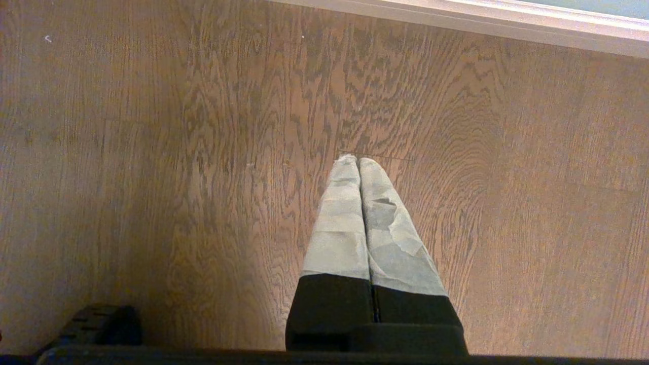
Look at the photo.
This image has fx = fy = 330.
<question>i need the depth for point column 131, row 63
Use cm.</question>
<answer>Approx. 51.0 centimeters</answer>
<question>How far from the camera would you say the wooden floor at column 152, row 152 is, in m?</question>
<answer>Approx. 0.526 meters</answer>
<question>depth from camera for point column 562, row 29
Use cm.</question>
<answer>Approx. 45.9 centimeters</answer>
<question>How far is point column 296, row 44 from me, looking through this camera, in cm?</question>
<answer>Approx. 51.1 centimeters</answer>
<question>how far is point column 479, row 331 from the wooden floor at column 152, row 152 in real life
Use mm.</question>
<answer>Approx. 631 millimeters</answer>
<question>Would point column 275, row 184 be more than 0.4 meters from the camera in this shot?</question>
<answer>Yes</answer>
